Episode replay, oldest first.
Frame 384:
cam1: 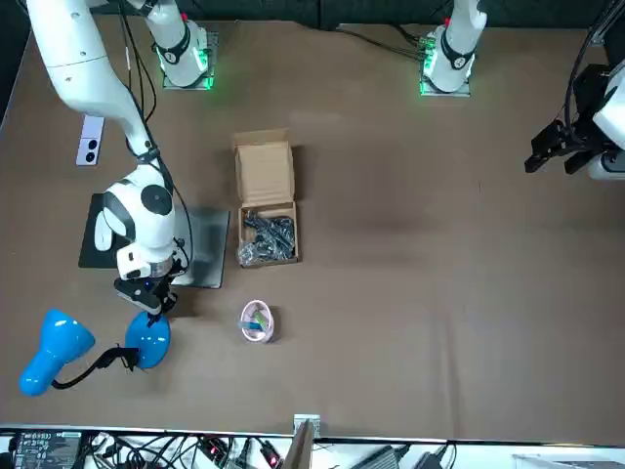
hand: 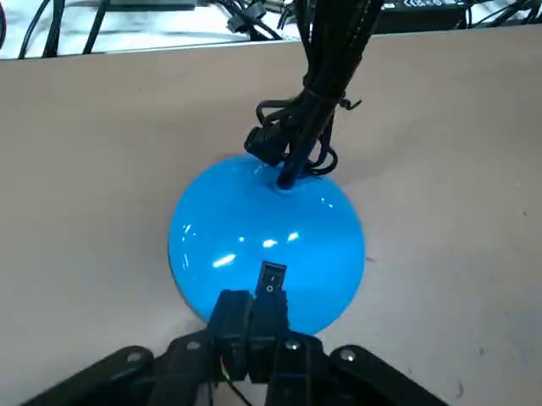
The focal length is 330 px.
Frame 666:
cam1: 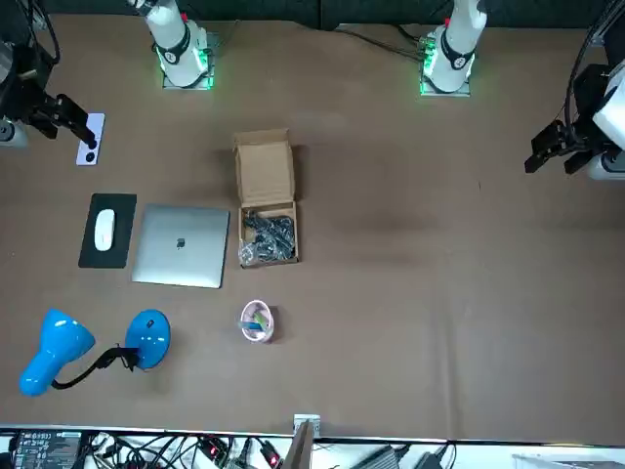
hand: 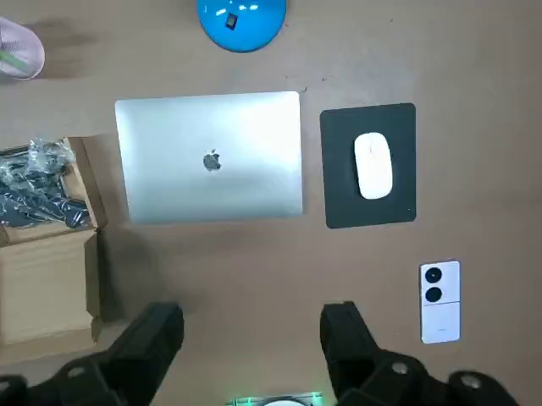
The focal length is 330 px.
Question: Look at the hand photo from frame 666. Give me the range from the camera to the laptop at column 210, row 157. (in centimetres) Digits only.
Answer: 55.7

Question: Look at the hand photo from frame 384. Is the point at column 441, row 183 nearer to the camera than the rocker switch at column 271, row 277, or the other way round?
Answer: rocker switch at column 271, row 277

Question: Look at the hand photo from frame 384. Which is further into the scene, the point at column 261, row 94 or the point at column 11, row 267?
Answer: point at column 261, row 94

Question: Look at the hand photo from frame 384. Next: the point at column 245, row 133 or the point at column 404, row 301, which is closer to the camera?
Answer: point at column 404, row 301

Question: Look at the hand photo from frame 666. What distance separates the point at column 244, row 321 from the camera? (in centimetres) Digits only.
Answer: 62.7

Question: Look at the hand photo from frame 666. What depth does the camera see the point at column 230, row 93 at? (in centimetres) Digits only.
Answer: 54.2

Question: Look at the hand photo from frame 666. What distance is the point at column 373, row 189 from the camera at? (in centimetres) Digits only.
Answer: 56.1

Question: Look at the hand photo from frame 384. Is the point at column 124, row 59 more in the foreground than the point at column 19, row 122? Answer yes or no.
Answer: no

